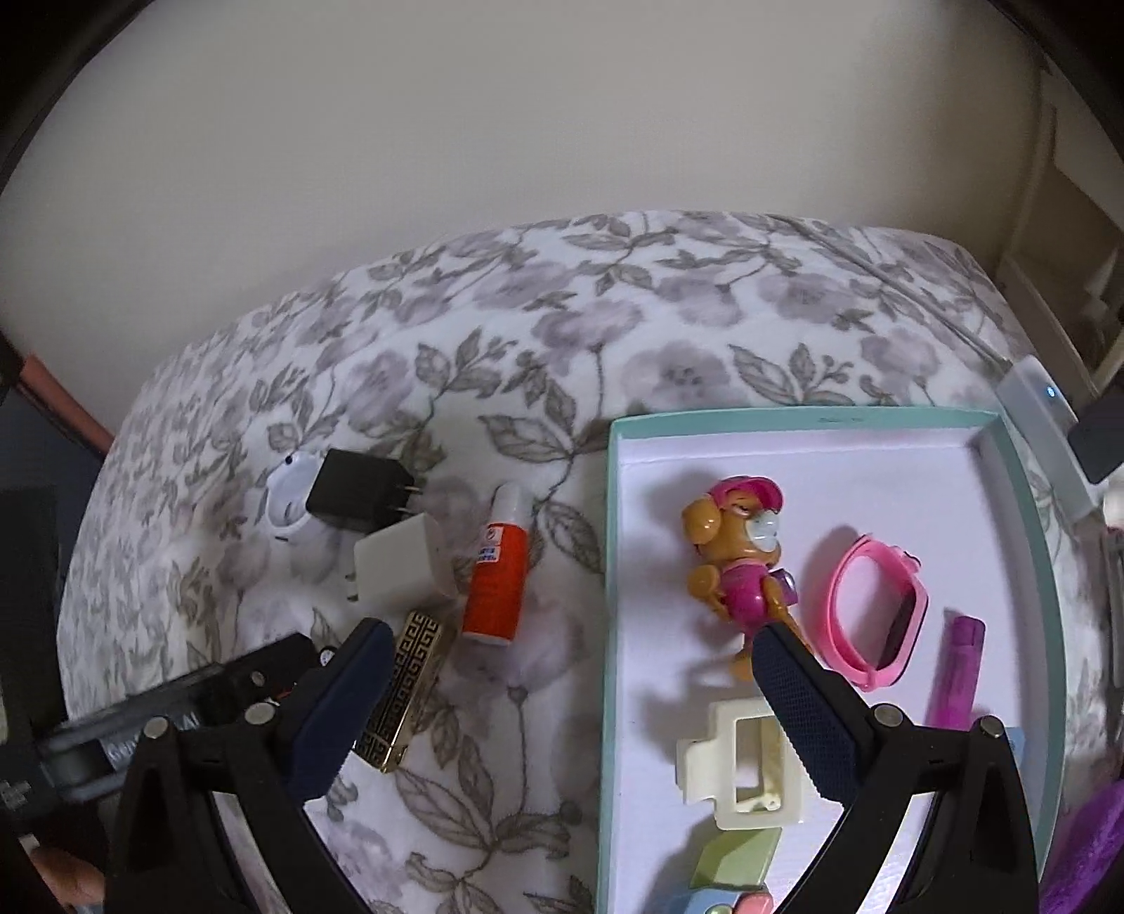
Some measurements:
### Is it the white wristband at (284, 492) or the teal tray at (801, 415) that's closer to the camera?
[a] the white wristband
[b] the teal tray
[b] the teal tray

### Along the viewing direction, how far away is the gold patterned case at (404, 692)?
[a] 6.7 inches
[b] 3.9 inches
[a] 6.7 inches

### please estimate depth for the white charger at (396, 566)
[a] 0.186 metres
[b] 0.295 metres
[a] 0.186 metres

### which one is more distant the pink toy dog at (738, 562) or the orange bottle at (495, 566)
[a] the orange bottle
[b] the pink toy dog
[a] the orange bottle

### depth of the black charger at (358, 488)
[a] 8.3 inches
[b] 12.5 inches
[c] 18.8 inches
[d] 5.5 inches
[a] 8.3 inches

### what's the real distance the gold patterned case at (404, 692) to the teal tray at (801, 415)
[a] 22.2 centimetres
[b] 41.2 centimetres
[a] 22.2 centimetres

